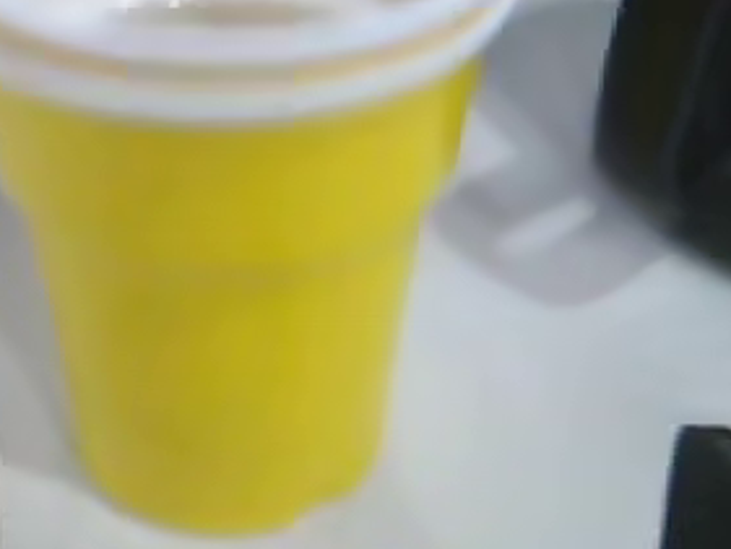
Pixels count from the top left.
Query: From this vantage point, how far off is the surface at <277, 537>?
Result: About 178 millimeters.
Query: How much farther than the surface at <498, 388> is the surface at <498, 87> from the camera?
Result: It's 65 millimeters farther away.
Query: Which is farther out, the surface at <542, 157> or the surface at <115, 329>?
Result: I think the surface at <542, 157>.
Query: Please verify whether the lens is less than 80 millimeters from the surface at <178, 199>.
Result: no
Query: How far off is the surface at <430, 282> from whoever took this picture?
Result: The depth is 219 millimeters.
Query: Quick check: how far is the surface at <498, 388> from the surface at <277, 537>?
Result: My estimate is 44 millimeters.
Query: Estimate how far the surface at <178, 199> lies from the surface at <115, 329> in the physical scene.
Result: Around 28 millimeters.
